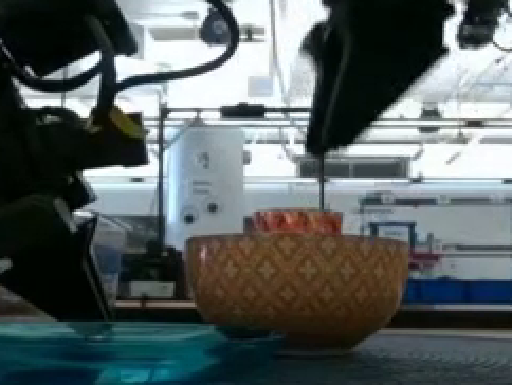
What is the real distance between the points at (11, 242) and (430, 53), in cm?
22.3
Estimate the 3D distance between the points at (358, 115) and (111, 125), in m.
0.14
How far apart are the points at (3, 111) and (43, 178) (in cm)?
4.3
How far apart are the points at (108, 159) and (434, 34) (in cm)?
19.2
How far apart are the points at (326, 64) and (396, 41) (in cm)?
6.2
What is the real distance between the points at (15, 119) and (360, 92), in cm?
19.1
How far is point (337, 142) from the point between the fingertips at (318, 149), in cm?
2.4
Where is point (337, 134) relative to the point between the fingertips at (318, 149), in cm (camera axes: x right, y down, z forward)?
0.9, -0.5, -2.3
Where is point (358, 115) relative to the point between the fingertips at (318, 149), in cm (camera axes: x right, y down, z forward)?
2.0, -1.5, -2.5
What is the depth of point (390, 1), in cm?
33.4
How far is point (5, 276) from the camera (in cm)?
36.9
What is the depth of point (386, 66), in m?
0.36
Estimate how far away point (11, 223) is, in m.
0.32
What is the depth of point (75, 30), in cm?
38.6
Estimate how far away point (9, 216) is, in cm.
32.2
